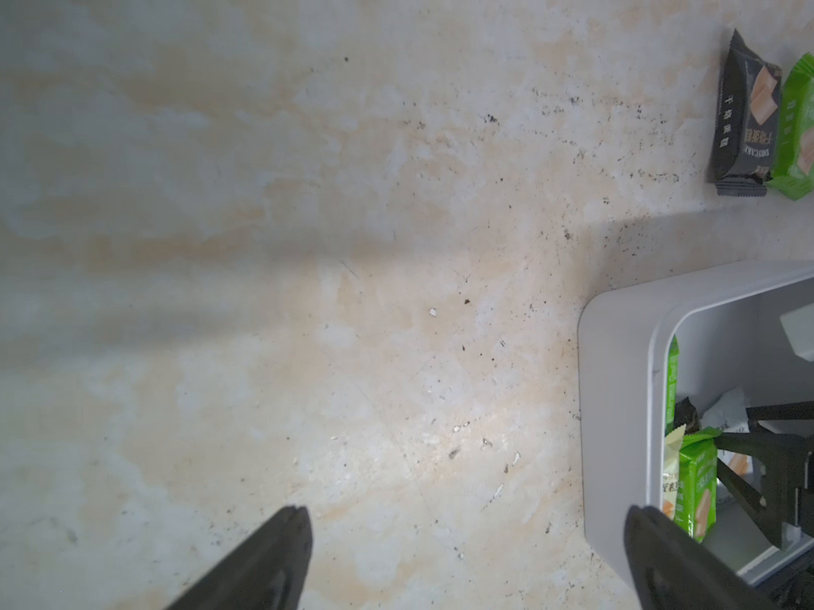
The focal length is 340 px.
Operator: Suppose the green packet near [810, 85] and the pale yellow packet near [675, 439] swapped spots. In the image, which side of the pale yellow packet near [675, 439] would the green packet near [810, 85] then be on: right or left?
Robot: Left.
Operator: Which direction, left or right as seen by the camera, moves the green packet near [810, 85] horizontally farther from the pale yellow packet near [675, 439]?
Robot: Right.
